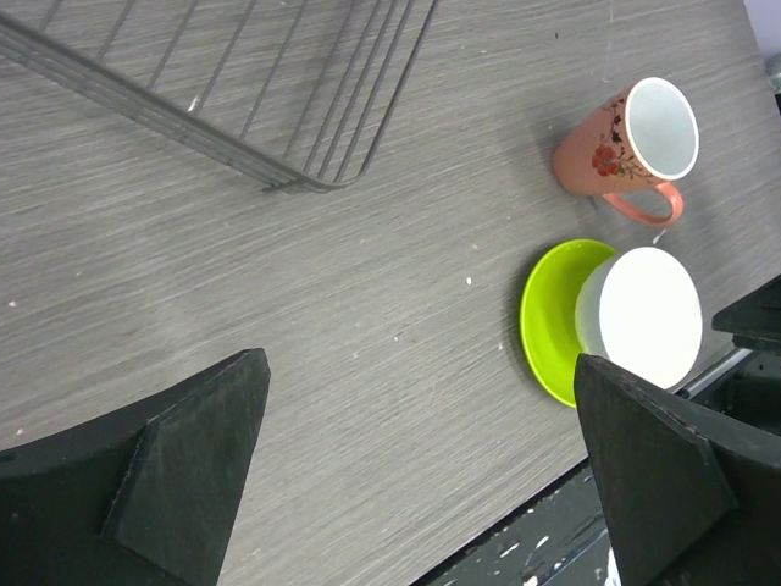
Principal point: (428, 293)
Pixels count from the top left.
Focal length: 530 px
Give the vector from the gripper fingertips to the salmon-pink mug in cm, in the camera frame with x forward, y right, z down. (24.8, 15.4, -12.6)
